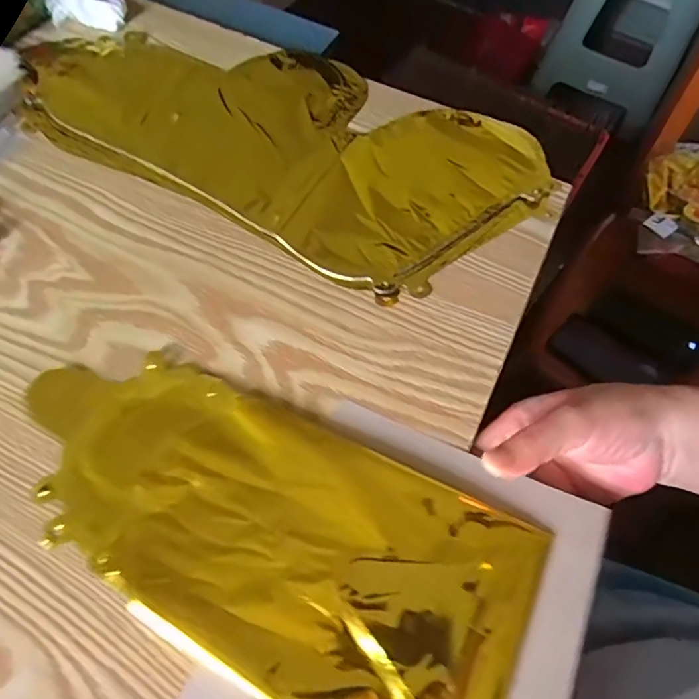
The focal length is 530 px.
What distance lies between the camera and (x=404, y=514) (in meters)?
0.291

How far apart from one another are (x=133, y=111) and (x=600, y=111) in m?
1.711

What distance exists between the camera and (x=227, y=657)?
257mm

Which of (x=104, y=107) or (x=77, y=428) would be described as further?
(x=104, y=107)

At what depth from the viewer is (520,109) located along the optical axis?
90.4cm

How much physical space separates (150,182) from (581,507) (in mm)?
379

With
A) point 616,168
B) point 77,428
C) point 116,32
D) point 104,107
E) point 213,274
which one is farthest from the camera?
point 616,168

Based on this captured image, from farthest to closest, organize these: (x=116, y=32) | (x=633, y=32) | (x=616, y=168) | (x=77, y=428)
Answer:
(x=633, y=32), (x=616, y=168), (x=116, y=32), (x=77, y=428)

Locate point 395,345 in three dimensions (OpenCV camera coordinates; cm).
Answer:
(3.1, -0.3, 35.3)

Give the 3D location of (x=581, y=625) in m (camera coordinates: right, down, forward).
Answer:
(0.116, 0.138, 0.265)

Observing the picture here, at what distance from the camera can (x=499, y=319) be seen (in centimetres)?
36.7

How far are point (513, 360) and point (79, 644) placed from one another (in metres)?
0.635

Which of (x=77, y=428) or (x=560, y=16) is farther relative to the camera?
(x=560, y=16)

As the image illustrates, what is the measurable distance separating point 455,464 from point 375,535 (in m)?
0.064

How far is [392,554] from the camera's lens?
0.922 feet

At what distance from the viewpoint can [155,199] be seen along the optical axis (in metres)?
0.406

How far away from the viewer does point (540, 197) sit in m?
0.422

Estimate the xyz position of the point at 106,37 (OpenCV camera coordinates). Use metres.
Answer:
(-0.228, -0.292, 0.496)

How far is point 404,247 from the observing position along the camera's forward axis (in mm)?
392

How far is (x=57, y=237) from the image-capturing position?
385mm

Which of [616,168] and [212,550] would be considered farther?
[616,168]

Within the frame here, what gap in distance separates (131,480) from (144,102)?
1.092 ft

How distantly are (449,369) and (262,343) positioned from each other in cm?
12.4
